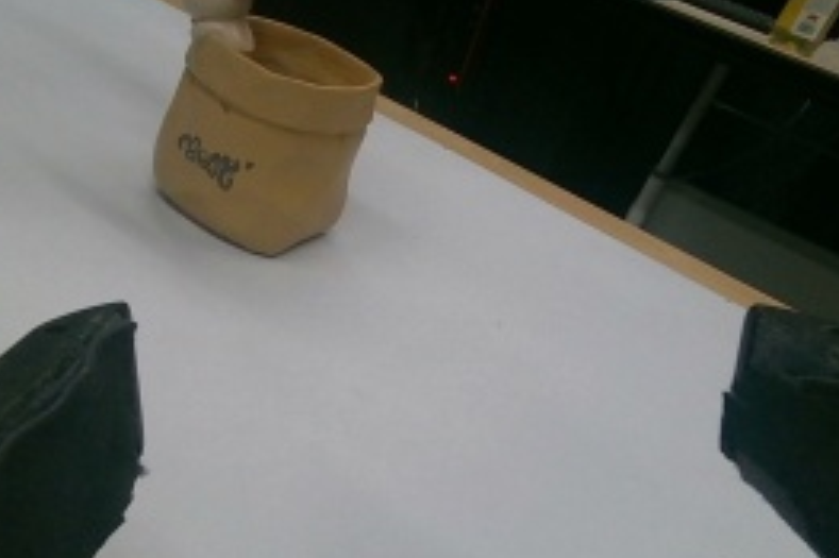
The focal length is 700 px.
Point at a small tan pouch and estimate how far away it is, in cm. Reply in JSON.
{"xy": [266, 119], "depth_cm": 26.0}
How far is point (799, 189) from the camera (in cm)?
153.6
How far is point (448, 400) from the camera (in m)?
0.251
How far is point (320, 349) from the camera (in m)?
0.253
